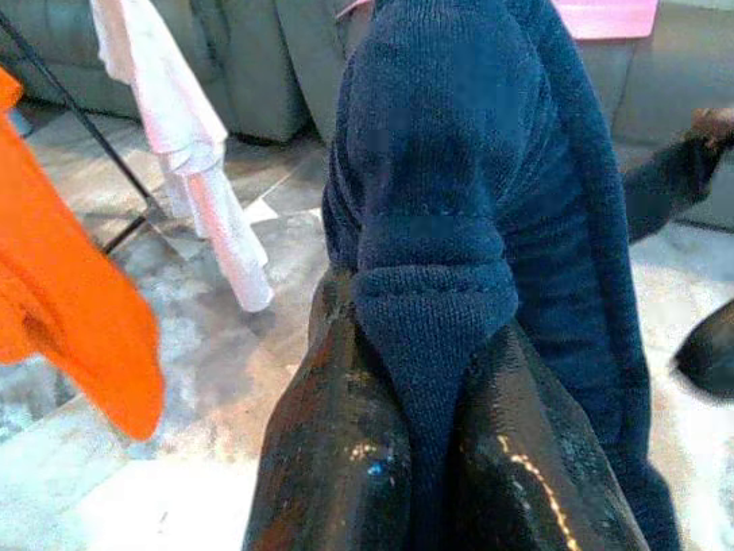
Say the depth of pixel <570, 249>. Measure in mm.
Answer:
115 millimetres
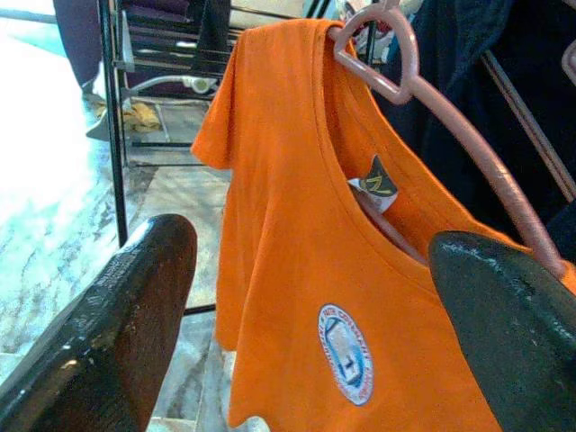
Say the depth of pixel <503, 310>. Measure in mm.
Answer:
70 millimetres
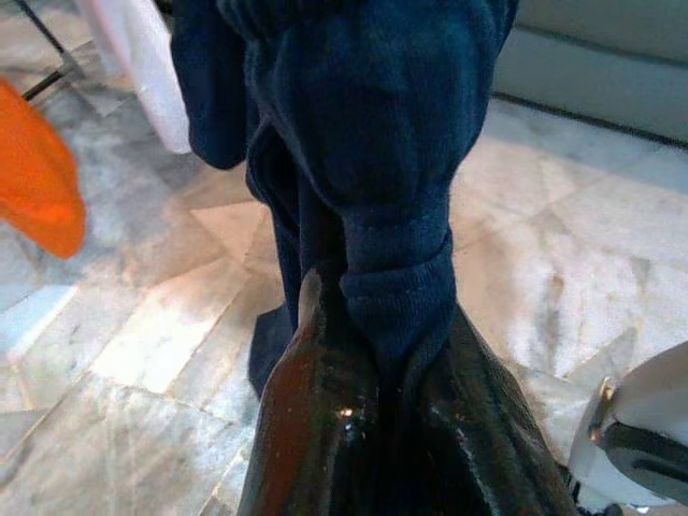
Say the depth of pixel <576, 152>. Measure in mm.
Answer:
1063 millimetres
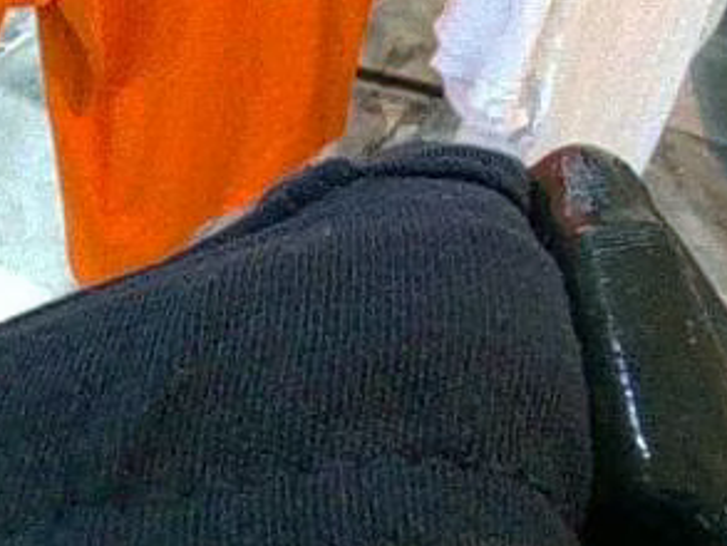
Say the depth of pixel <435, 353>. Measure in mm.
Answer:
62 millimetres
